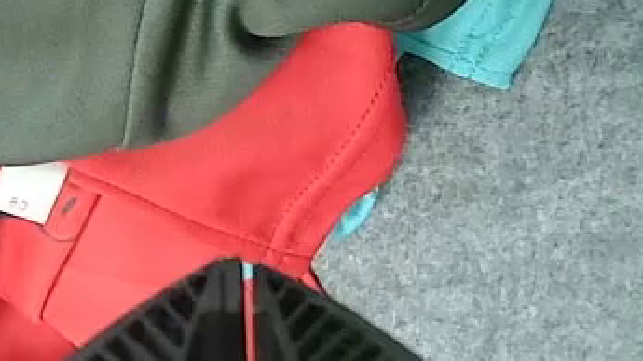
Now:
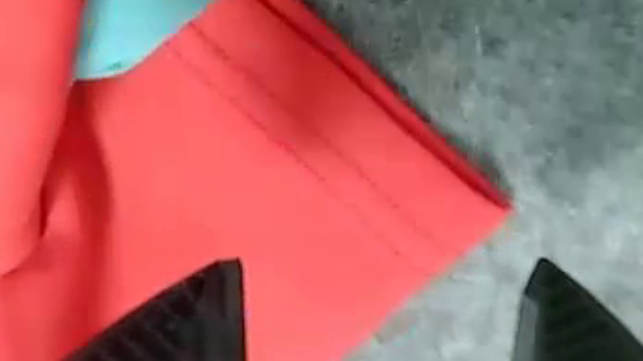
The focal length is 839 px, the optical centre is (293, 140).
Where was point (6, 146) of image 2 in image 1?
hidden
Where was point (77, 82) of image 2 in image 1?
hidden
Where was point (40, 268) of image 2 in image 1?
out of view
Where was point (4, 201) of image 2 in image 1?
hidden
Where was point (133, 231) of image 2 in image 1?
out of view
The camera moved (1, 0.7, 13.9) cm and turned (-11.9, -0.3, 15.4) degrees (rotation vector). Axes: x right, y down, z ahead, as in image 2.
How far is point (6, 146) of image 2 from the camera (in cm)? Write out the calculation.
Match in image 1: hidden, so can't triangulate
Depth ≈ 11.7 cm
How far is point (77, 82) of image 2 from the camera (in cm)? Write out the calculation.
Match in image 1: hidden, so can't triangulate
Depth ≈ 14.8 cm
